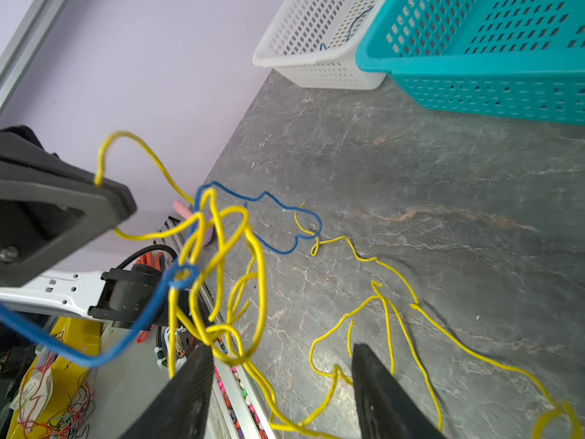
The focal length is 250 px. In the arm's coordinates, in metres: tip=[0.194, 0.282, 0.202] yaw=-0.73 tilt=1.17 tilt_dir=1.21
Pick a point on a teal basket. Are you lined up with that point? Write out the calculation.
Teal basket: at (534, 59)
Where the gripper would land, going straight down: (419, 371)
Offset right in the image ≈ 0.137 m
Offset up in the image ≈ 0.150 m
Image right, in the arm's axes = (cos(yaw), sin(yaw)) = (cos(-0.73), sin(-0.73)) = (0.745, -0.667)
Image up, in the arm's axes = (-sin(yaw), cos(yaw)) = (0.667, 0.745)
Move = offset right * image right + offset up * image up = 0.137 * (0.745, -0.667) + 0.150 * (0.667, 0.745) = (0.202, 0.020) m
Target = tip + move = (0.194, 0.282) + (0.202, 0.020) = (0.396, 0.302) m
Length of the move = sqrt(0.202^2 + 0.020^2) = 0.203 m
Lined up (within 0.02 m)? 0.203 >= 0.02, so no
